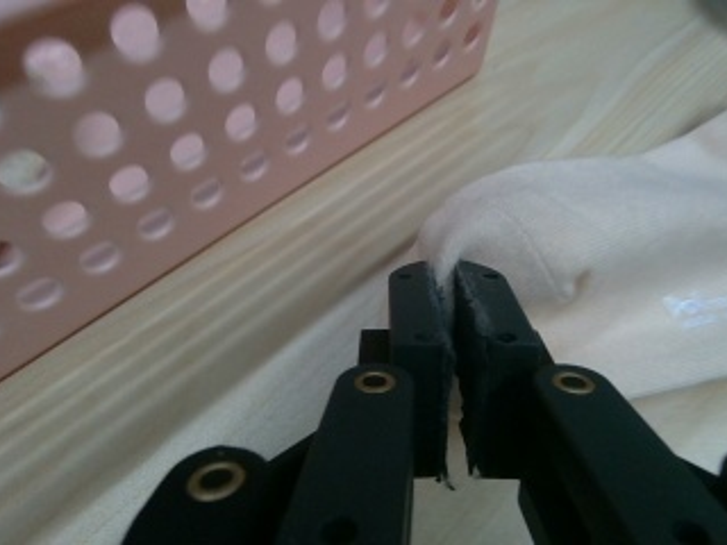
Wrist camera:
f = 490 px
real distance point [173, 378] to the sock at pixel [694, 239] (millimeters):
142
point [296, 64] depth from viewpoint (millimeters):
123
lens-to-sock at pixel [694, 239] distance (millimeters):
123
point [105, 450] vs point [648, 80] nearer:
point [105, 450]
closest between point [137, 35] and point [328, 491]:
point [328, 491]
